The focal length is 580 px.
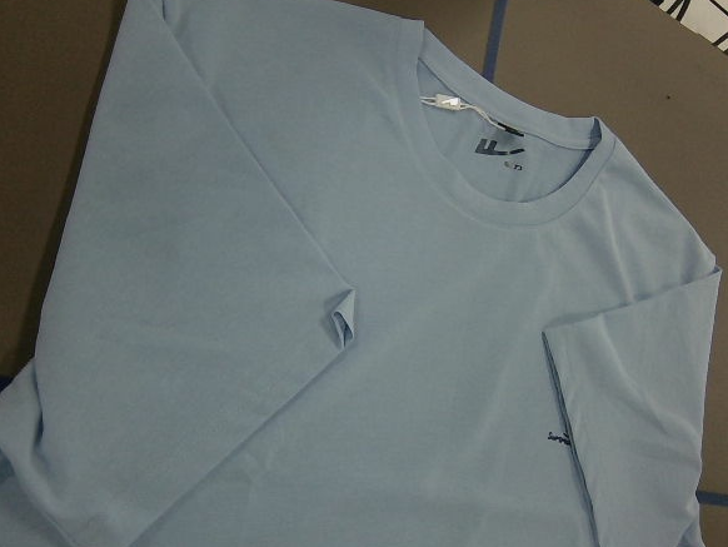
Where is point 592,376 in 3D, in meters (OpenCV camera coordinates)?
(0.164, 0.074, 0.413)

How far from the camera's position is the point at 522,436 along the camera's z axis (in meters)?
0.381

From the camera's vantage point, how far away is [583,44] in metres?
0.454

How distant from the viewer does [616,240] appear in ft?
1.459

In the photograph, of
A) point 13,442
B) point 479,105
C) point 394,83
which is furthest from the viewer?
point 479,105

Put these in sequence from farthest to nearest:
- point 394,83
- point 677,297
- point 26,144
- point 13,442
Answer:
point 677,297, point 394,83, point 26,144, point 13,442

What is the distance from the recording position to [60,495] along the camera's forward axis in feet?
0.840

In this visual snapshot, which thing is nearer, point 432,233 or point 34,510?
point 34,510

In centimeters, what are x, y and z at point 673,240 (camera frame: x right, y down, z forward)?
(25.7, -2.7, 47.7)

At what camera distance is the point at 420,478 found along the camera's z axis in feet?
1.121

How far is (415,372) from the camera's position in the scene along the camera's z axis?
34.9 cm

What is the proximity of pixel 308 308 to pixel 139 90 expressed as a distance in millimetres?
140

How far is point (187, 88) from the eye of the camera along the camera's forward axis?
307mm

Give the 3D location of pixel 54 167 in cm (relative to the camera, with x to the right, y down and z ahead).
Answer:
(-14.4, -4.9, 27.5)

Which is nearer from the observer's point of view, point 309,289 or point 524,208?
point 309,289

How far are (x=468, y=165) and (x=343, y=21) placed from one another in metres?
0.119

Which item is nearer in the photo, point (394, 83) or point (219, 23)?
point (219, 23)

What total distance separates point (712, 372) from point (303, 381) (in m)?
0.368

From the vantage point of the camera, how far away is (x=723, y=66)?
54.1 cm

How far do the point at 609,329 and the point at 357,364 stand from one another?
210mm

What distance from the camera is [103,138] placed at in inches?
11.22

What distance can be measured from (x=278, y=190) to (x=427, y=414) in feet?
0.519

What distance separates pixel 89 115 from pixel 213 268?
0.093 metres
